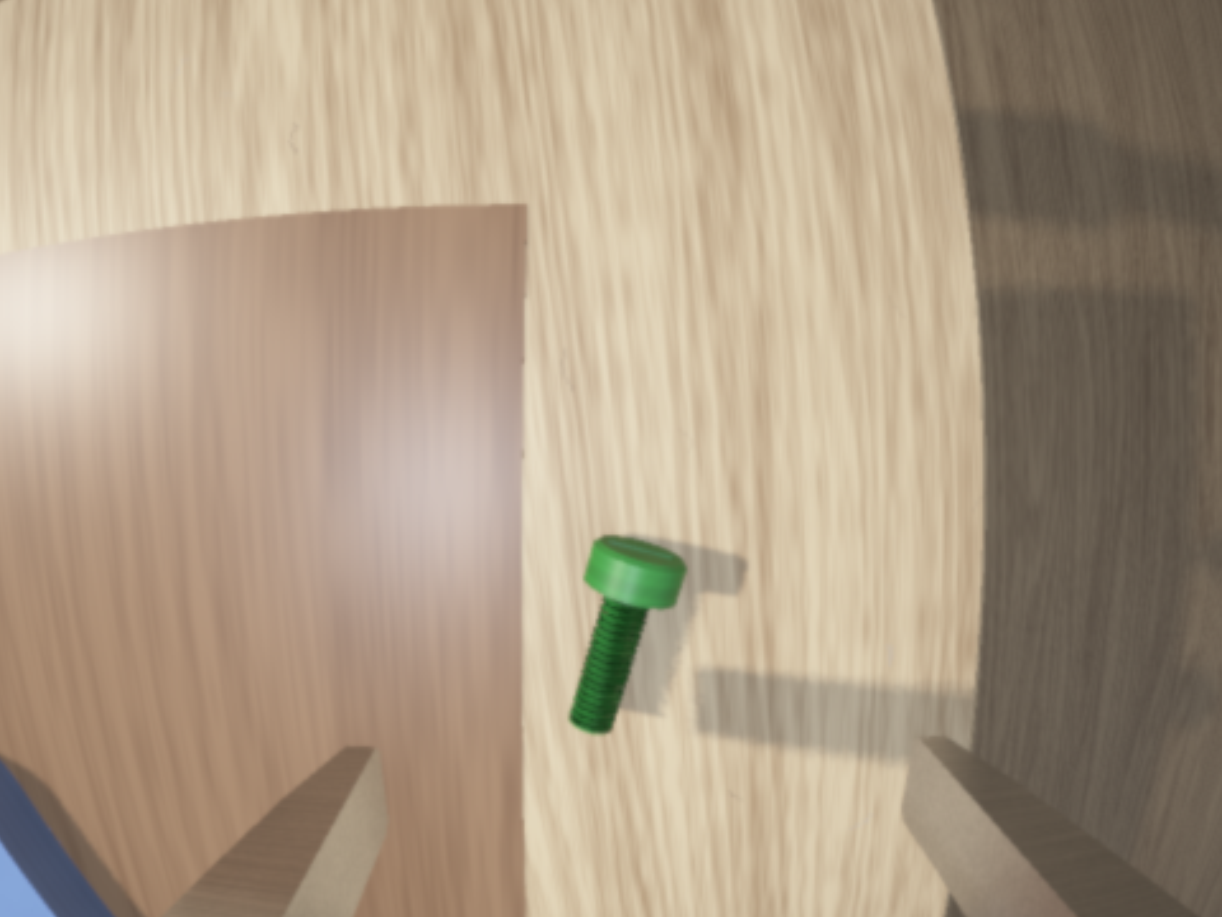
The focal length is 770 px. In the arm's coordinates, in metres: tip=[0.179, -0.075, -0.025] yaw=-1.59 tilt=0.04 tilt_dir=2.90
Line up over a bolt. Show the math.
Bolt: at (619, 622)
Spot straight below the gripper: (634, 653)
Gap right in the image ≈ -0.004 m
Gap up in the image ≈ 0.012 m
Image right, in the arm's axes = (cos(yaw), sin(yaw)) = (cos(-1.59), sin(-1.59)) = (-0.019, -1.000)
Image up, in the arm's axes = (-sin(yaw), cos(yaw)) = (1.000, -0.019)
Move = gap right × image right + gap up × image up = -0.004 × (-0.019, -1.000) + 0.012 × (1.000, -0.019) = (0.012, 0.004) m
Goal = tip + move = (0.179, -0.075) + (0.012, 0.004) = (0.191, -0.071) m
Distance to move = √(0.012² + 0.004²) = 0.013 m
Lined up already (within 0.02 m)? 0.013 < 0.02, so yes
